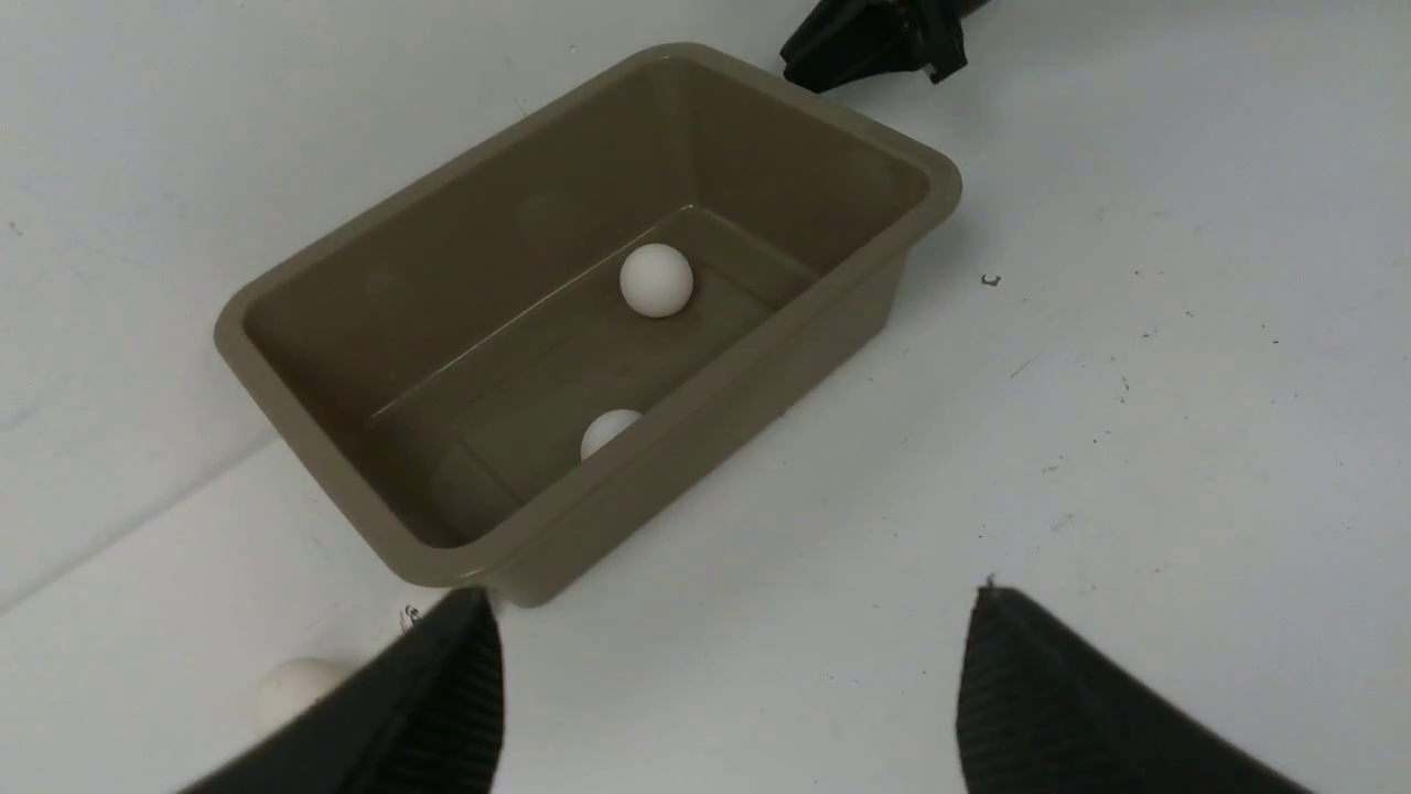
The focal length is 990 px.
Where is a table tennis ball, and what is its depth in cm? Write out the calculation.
Position in the image: (654, 279)
Endpoints: (656, 244), (656, 317)
Size in the image = 317 - 244 = 73 px
Physical size: about 4.0 cm
Depth = focal length * physical size / size in the image = 990 * 4.0 / 73 = 54.2 cm
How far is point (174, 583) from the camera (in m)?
0.51
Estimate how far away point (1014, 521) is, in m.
0.45
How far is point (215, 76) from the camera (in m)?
0.44
